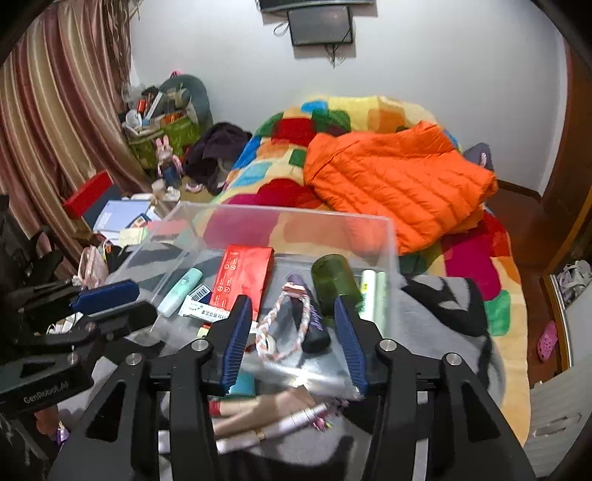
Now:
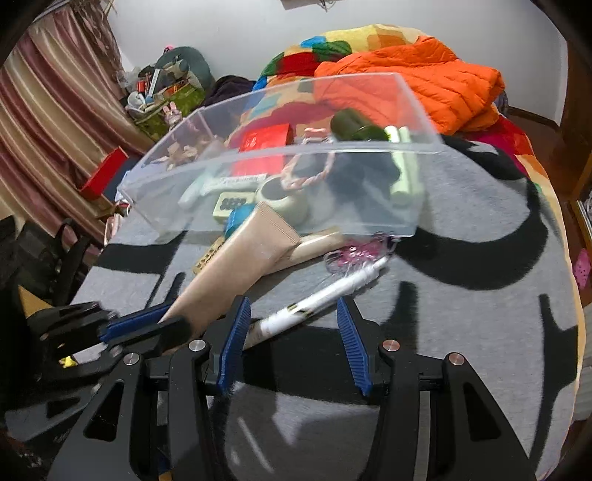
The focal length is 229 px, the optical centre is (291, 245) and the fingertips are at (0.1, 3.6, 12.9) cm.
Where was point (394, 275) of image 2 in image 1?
[336, 430]
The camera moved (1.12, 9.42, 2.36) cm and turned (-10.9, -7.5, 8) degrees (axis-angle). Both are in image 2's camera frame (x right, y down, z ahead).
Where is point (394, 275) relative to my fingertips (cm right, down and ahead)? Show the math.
In image 1: (336, 430)
Lens distortion: too large to triangulate
Depth by eye ~ 13.0 cm
Right of the camera ~ 6.3 cm
Down from the camera ~ 1.8 cm
From the fingertips = (right, down, depth) - fingertips = (6.3, 1.8, 13.0) - (0.1, 3.6, 12.9) = (6.2, -1.8, 0.1) cm
Is that point where the fingertips would close? no
